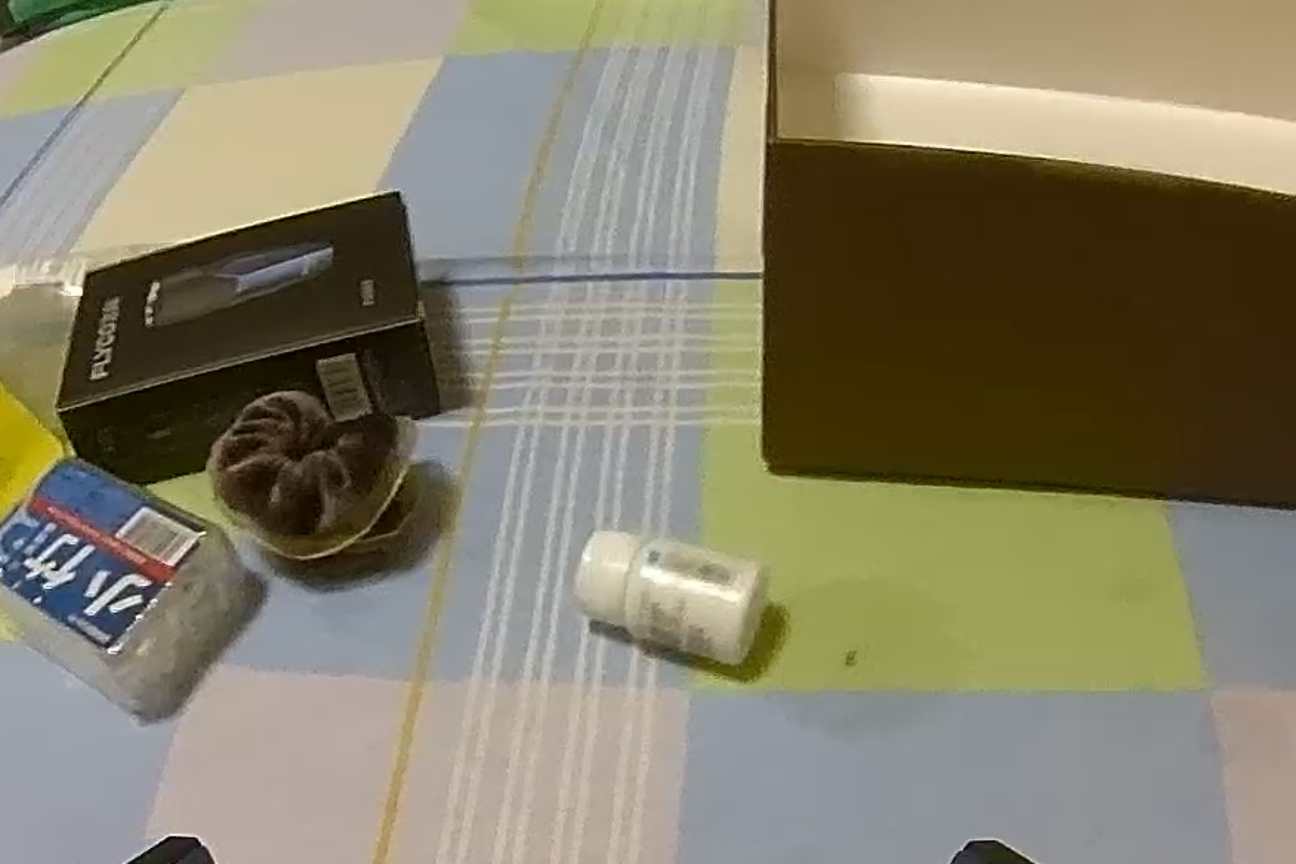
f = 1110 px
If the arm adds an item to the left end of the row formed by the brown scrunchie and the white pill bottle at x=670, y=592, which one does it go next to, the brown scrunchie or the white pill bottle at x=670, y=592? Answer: The brown scrunchie
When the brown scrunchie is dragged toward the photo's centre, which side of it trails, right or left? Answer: Left
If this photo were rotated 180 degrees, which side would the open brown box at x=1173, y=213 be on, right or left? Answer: Left
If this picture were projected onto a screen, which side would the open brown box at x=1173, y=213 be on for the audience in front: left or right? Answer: Right
